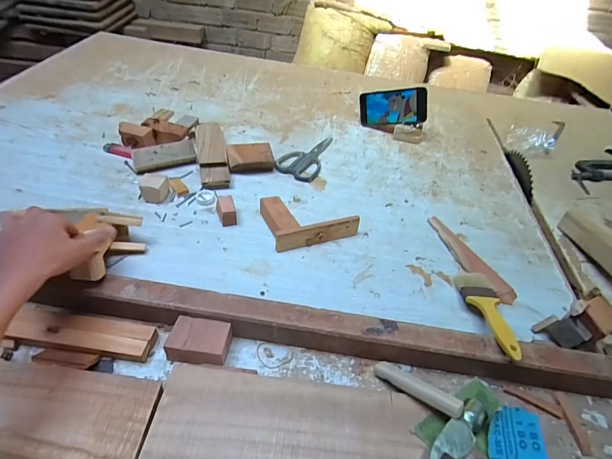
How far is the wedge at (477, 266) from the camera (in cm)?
58.7
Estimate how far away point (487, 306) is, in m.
0.459
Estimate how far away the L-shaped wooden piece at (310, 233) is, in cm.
59.8
